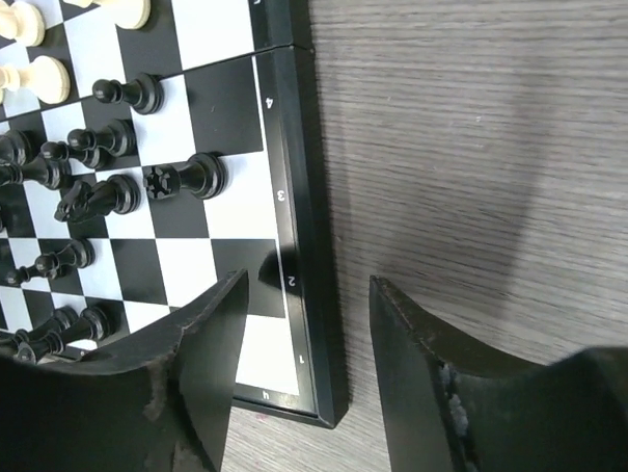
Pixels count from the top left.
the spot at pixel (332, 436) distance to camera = 17.9 centimeters
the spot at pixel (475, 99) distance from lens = 12.2 centimeters
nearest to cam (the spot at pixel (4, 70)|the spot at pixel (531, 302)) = The spot at pixel (531, 302)
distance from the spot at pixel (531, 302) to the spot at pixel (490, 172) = 4.3 centimeters
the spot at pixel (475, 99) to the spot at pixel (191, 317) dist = 10.2 centimeters
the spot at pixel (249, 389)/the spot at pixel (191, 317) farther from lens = The spot at pixel (249, 389)
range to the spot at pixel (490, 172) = 12.5 centimeters
